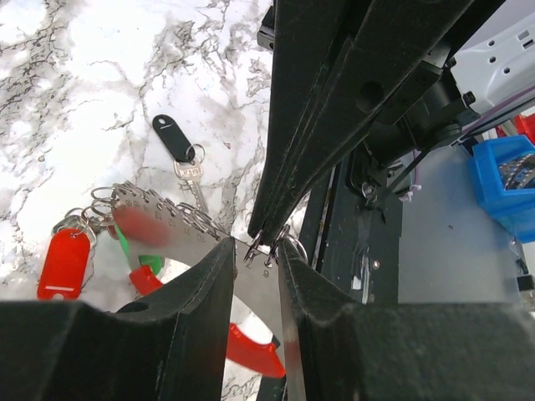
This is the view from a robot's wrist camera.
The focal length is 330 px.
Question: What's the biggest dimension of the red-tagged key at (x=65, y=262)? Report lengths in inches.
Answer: ~1.6 in

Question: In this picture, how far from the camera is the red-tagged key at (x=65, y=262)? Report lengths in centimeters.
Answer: ~19.5 cm

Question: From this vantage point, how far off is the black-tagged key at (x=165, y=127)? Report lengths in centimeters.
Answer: ~28.1 cm

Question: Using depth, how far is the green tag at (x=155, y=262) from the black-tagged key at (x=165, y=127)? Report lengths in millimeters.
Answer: ~126 mm

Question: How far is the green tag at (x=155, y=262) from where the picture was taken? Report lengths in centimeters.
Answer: ~21.2 cm

